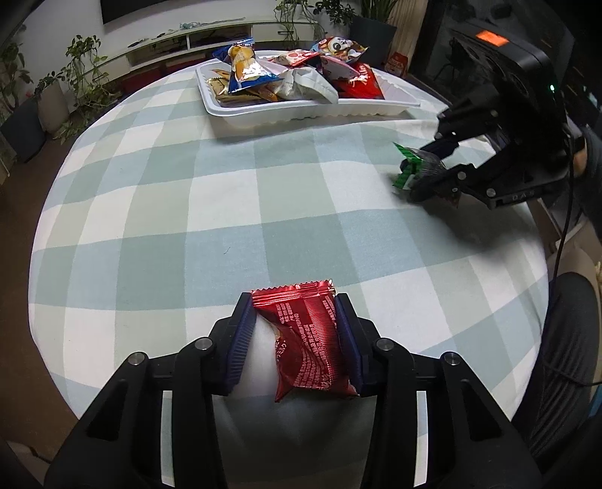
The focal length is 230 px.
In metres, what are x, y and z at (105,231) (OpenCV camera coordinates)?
(-0.165, -0.009, 0.153)

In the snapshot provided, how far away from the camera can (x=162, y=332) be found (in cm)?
12.4

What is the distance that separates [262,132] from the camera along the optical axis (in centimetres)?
22.7

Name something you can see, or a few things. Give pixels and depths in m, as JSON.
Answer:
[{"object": "round checked-cloth table", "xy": [225, 210], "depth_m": 0.174}]

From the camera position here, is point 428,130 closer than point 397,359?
No

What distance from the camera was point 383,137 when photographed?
0.241 m

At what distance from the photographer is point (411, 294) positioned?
151 millimetres

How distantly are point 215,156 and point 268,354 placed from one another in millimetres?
180

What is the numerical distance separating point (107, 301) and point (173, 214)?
8.8cm

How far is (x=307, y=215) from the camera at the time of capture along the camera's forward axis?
0.179 meters

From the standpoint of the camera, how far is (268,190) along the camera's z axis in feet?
0.617

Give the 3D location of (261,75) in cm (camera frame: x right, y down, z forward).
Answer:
(-3.6, -17.4, 19.6)

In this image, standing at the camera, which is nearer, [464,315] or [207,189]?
[464,315]

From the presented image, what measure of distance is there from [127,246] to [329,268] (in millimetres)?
155

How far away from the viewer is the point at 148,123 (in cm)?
23.9

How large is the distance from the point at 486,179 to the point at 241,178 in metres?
0.200

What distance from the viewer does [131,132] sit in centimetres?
23.0

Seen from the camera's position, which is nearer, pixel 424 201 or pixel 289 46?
pixel 424 201
